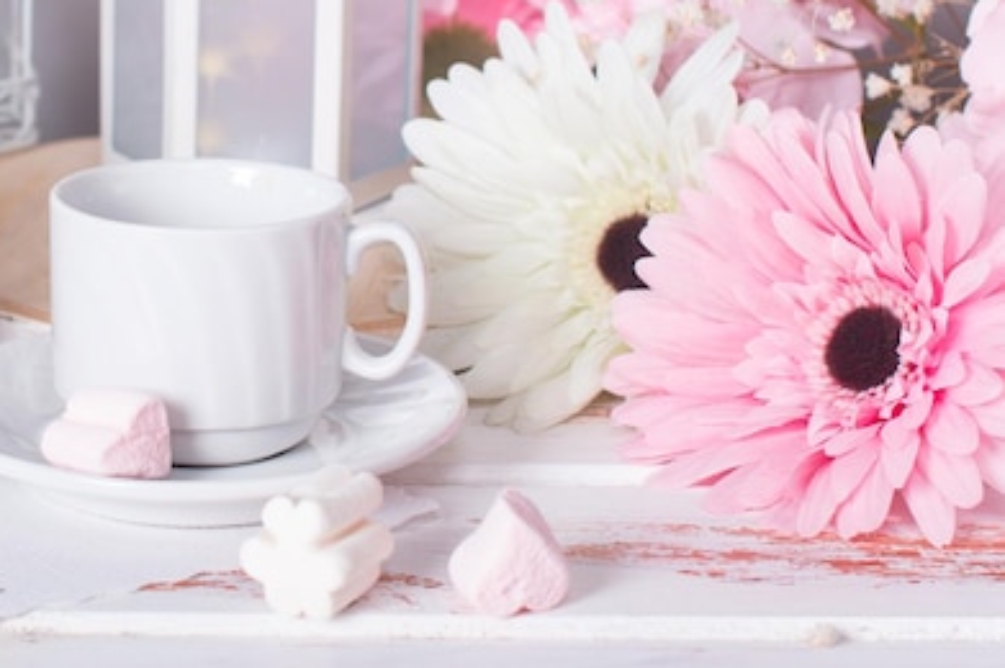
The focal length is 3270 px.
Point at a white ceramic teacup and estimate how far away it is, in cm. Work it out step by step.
Location: (217, 296)
Opposite edges: (50, 253), (415, 348)
Size in pixels = sqrt((415 - 50)^2 + (348 - 253)^2) = 377 px
Physical size ≈ 9.5 cm
Depth = focal length * physical size / size in pixels = 3270 * 9.5 / 377 = 82.4 cm
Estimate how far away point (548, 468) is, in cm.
86.9
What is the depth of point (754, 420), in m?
0.829
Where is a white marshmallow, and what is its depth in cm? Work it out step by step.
Location: (320, 543)
Opposite edges: (268, 605), (376, 479)
Size in pixels = sqrt((376 - 268)^2 + (605 - 479)^2) = 166 px
Physical size ≈ 3.9 cm
Depth = focal length * physical size / size in pixels = 3270 * 3.9 / 166 = 76.8 cm
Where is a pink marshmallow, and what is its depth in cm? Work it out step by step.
Location: (510, 561)
Opposite edges: (502, 615), (517, 492)
Size in pixels = sqrt((517 - 502)^2 + (615 - 492)^2) = 124 px
Physical size ≈ 2.9 cm
Depth = focal length * physical size / size in pixels = 3270 * 2.9 / 124 = 76.5 cm
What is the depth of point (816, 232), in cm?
83.1
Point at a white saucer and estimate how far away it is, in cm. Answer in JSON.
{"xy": [232, 494], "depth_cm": 80.3}
